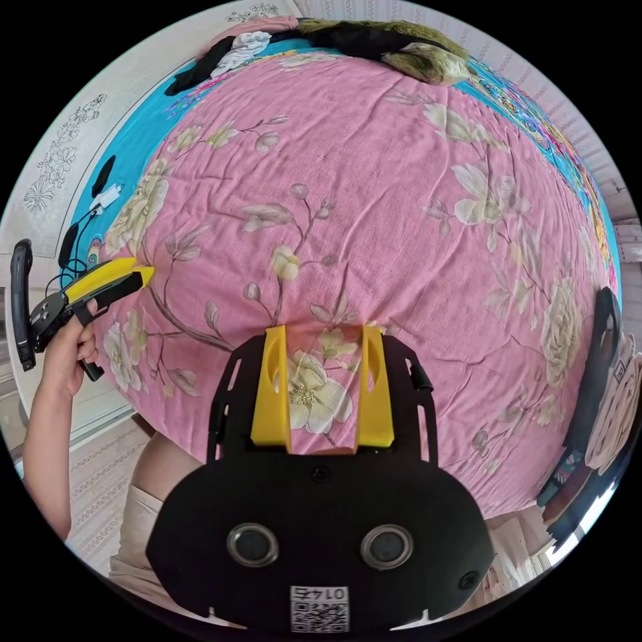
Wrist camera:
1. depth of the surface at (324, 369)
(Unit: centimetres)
14.2
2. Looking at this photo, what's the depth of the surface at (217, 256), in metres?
0.143
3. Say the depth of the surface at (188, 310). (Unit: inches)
5.9
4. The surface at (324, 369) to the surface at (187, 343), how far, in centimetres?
12.9
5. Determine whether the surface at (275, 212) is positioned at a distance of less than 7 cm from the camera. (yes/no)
no
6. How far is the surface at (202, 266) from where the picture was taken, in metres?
0.146
